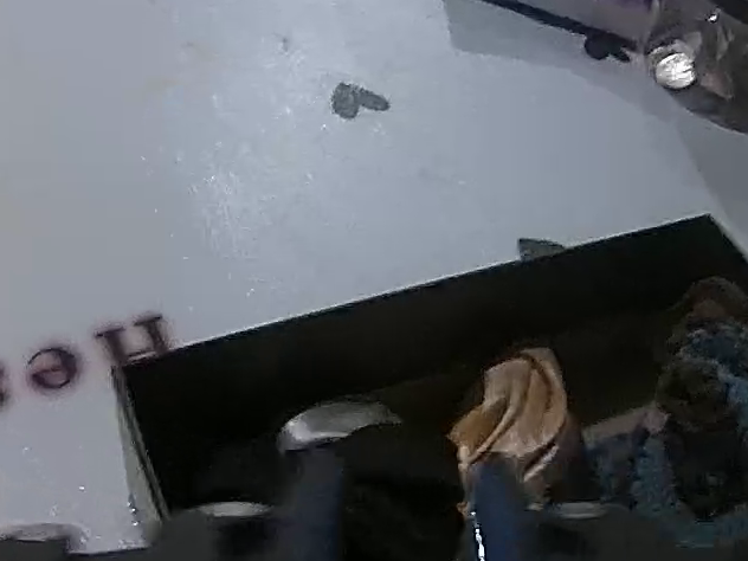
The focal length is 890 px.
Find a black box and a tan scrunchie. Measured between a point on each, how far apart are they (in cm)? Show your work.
Black box: pixel (413, 352), depth ≈ 25.4 cm
Tan scrunchie: pixel (518, 420), depth ≈ 24.9 cm
Offset across the image ≈ 3.6 cm
Depth offset = 25.4 - 24.9 = 0.5 cm
Straight-line distance = √(offset across the image² + depth offset²) = √(3.6² + 0.5²) = 3.6 cm
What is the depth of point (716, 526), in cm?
23.7
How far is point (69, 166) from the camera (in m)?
0.34
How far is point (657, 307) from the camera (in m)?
0.30
